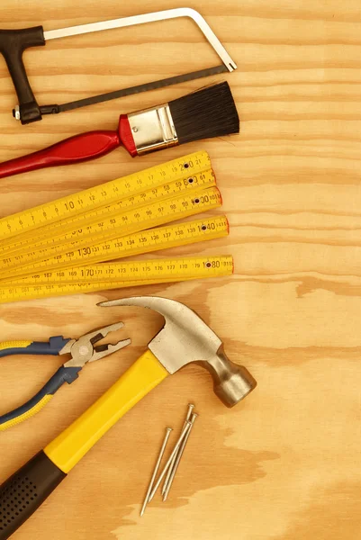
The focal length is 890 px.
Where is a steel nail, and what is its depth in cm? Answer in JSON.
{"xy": [175, 457], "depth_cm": 72.3}
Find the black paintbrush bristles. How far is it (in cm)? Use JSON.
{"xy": [205, 113], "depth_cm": 71.3}
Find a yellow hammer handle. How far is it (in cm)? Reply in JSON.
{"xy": [105, 412], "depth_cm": 69.5}
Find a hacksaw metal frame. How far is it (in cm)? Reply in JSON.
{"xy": [40, 38], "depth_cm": 71.0}
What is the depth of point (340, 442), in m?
0.735
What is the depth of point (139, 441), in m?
0.726
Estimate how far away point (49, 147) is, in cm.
70.9
